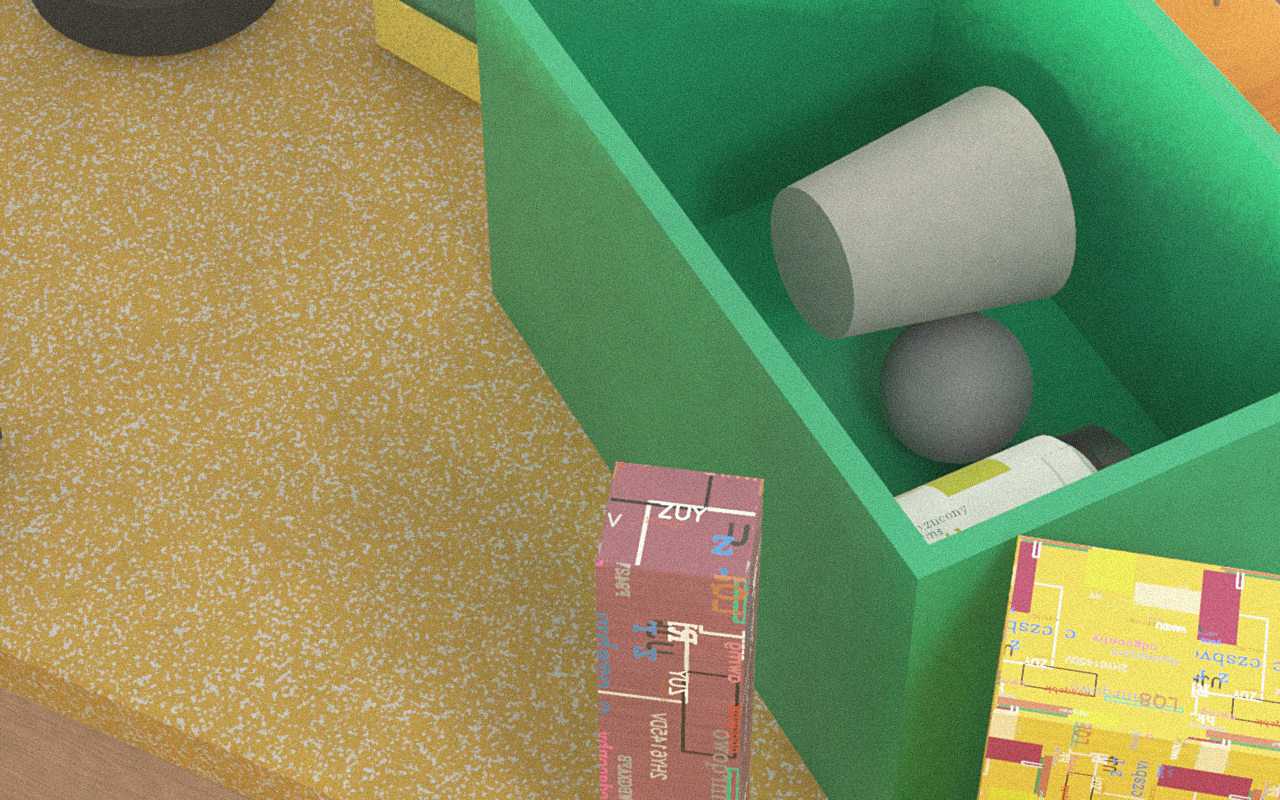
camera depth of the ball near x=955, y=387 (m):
1.069
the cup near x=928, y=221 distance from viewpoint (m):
1.041
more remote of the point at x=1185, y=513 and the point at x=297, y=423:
point at x=297, y=423
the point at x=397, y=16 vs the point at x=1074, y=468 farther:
point at x=397, y=16
